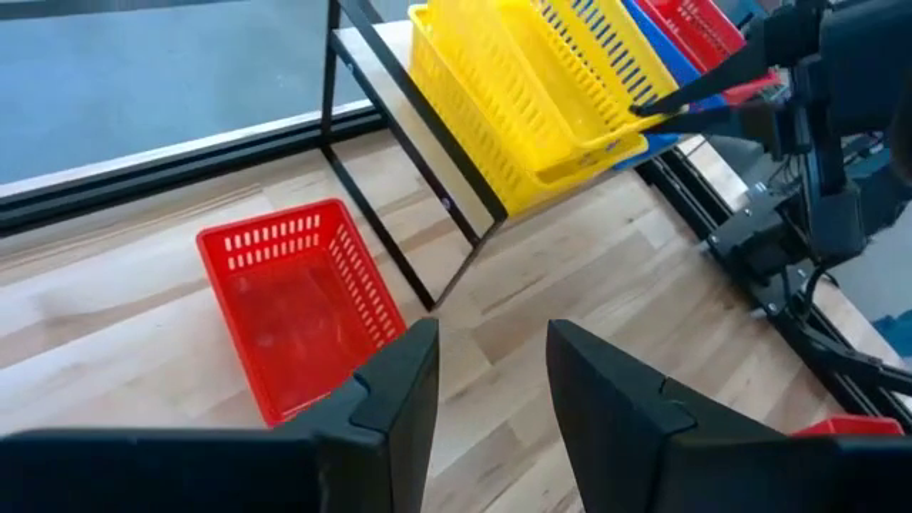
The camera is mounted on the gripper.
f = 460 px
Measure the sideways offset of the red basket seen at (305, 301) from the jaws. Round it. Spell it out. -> Left: fourteen centimetres
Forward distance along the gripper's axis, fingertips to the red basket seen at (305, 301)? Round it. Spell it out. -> Twenty-six centimetres
